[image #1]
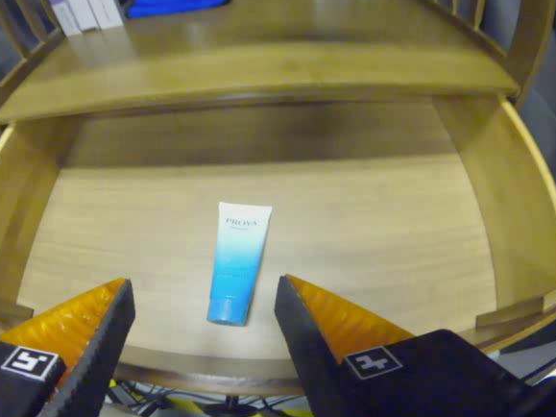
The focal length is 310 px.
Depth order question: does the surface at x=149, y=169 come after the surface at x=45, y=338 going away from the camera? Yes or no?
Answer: Yes.
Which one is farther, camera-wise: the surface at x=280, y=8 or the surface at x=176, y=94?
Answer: surface at x=280, y=8
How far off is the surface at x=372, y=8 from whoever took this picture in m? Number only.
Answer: 0.292
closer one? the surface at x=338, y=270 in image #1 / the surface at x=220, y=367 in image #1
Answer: surface at x=220, y=367 in image #1
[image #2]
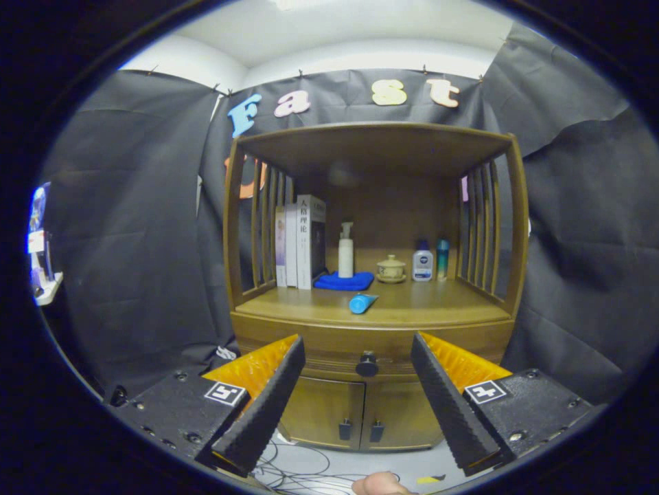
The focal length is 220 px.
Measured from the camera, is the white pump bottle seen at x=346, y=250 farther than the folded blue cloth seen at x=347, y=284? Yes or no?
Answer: Yes.
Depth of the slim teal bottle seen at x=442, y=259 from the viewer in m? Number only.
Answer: 0.606
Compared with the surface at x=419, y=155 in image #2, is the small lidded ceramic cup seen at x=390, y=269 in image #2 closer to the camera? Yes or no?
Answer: No.
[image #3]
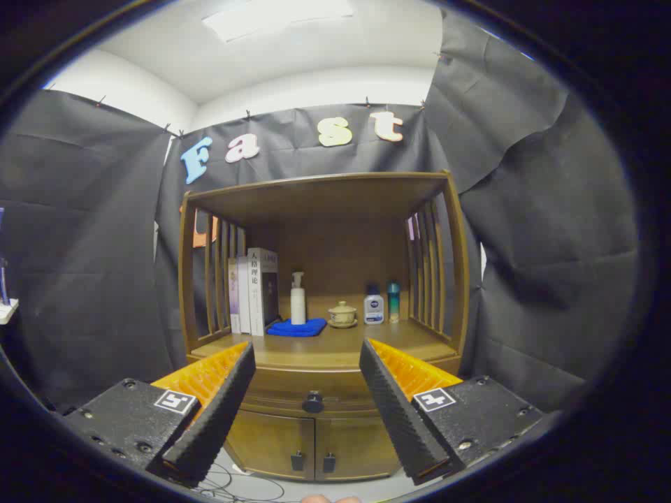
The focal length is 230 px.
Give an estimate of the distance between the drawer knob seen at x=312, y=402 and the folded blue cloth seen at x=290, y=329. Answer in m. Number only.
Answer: 0.290
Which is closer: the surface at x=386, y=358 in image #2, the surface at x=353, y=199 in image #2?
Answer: surface at x=386, y=358 in image #2
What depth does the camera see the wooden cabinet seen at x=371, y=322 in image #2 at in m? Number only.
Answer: 0.343
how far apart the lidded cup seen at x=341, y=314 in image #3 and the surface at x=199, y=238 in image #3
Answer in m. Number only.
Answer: 0.918
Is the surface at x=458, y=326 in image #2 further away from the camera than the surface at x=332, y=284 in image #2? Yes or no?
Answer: No.
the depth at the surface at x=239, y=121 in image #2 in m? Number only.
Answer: 1.152
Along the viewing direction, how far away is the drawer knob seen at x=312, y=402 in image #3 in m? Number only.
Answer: 0.280
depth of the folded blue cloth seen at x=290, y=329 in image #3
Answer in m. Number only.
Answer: 0.554
